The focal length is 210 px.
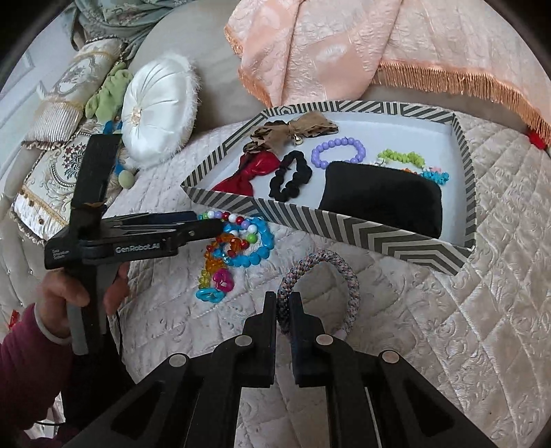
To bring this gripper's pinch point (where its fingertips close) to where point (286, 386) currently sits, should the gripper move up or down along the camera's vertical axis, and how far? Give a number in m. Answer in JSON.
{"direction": "down", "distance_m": 0.055}

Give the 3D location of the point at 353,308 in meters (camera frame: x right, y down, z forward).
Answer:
(0.047, 0.039, 0.121)

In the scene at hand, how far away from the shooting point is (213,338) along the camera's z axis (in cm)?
15.6

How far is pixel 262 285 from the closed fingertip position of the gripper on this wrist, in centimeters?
4.5

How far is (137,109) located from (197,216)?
1.713ft

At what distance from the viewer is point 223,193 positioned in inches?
8.24

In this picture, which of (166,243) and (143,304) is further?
(143,304)

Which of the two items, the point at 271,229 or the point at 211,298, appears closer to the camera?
the point at 211,298

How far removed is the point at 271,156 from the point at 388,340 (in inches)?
9.68

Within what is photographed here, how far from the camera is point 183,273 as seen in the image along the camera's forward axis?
21.5 cm

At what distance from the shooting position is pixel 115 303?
5.93 inches

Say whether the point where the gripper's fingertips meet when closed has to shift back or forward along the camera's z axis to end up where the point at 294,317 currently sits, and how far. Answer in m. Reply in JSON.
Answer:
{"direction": "back", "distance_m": 0.032}

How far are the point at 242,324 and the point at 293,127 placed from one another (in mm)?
258

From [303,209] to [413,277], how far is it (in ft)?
0.316

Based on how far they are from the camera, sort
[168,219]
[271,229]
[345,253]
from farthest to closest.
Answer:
[168,219]
[271,229]
[345,253]

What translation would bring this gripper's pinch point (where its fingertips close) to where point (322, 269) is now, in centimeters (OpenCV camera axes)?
(3.4, -1.7, 3.3)

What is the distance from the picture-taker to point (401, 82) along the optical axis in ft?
0.815

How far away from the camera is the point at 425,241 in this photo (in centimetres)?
10.8

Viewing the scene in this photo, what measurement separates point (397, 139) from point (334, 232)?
0.179 meters

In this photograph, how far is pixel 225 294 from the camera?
0.583 feet

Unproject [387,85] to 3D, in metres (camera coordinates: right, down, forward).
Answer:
(0.206, -0.296, 0.274)

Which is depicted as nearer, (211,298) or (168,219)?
(211,298)

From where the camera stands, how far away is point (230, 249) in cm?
19.7

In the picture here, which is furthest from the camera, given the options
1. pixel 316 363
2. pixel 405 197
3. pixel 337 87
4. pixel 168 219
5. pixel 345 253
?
pixel 337 87

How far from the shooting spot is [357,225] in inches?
5.37

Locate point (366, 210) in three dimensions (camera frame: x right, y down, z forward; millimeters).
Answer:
(65, -25, 146)

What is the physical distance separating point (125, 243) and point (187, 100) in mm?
496
